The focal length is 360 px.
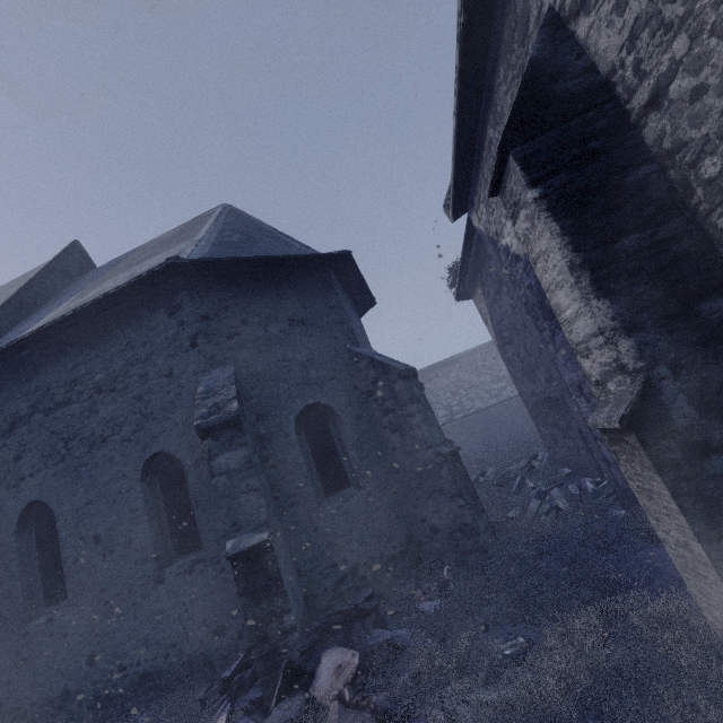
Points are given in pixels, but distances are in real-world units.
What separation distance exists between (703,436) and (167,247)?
10896mm

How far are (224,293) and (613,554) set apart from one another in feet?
27.3

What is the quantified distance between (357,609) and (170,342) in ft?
18.9

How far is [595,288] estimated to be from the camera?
2.90 m

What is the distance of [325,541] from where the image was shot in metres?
6.53

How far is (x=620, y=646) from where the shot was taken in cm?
339

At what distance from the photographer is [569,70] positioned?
10.5 feet

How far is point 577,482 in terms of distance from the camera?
990cm

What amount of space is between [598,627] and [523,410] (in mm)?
29072

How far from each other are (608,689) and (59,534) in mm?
8690

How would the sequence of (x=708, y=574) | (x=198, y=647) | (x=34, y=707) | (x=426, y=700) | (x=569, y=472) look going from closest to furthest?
(x=708, y=574) < (x=426, y=700) < (x=198, y=647) < (x=34, y=707) < (x=569, y=472)

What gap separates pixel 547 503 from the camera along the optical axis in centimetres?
759

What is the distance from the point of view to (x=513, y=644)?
4121 mm

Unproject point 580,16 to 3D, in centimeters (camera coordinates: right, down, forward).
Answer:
(188, -297, 311)

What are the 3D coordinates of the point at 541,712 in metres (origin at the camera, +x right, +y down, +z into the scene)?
(1.34, 2.62, 2.70)

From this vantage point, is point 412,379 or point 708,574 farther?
point 412,379

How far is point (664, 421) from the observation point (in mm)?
2660

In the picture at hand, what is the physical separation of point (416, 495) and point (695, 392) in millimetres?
5443

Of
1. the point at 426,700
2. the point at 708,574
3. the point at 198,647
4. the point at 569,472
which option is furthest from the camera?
the point at 569,472

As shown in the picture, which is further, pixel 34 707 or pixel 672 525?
pixel 34 707

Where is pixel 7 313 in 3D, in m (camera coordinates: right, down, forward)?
(-9.63, -1.31, 9.83)

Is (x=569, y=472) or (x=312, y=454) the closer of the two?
(x=312, y=454)

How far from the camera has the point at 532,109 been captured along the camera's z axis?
3.21 metres
